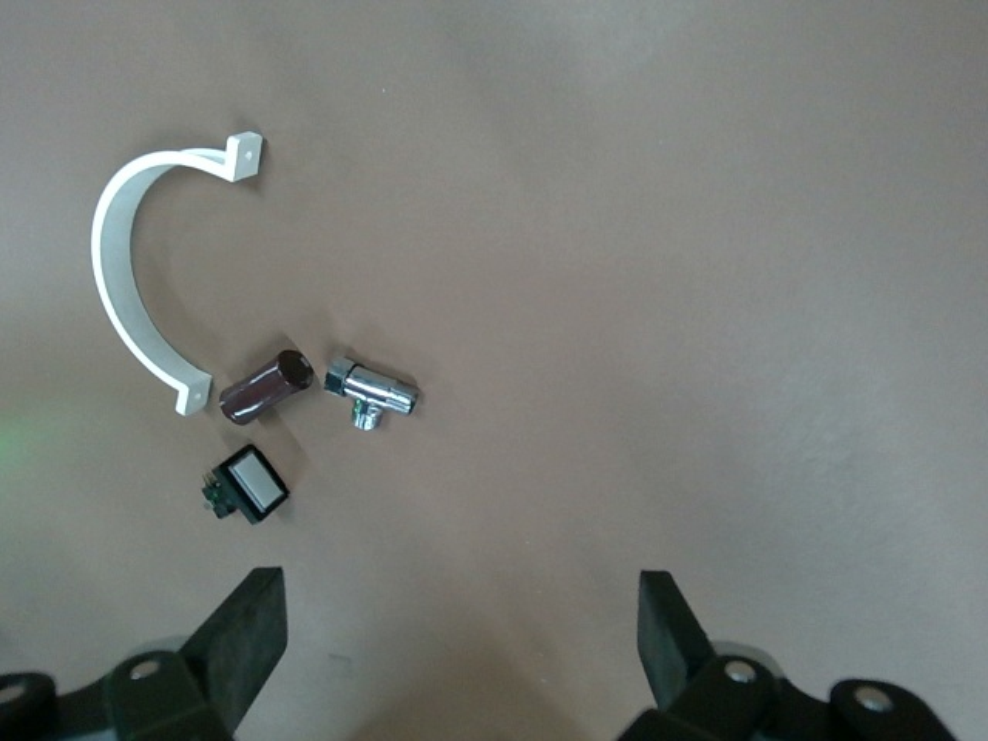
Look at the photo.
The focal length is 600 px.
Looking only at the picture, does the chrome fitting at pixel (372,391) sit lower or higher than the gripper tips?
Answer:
Higher.
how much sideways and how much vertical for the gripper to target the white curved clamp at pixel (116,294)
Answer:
24.6cm to the left and 9.7cm up.
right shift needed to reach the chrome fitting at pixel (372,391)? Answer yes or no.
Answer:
No.
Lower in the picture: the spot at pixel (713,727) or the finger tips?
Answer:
The spot at pixel (713,727).
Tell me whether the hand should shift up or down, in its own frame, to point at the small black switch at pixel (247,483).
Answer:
Down.
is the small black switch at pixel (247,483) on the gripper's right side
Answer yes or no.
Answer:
No.
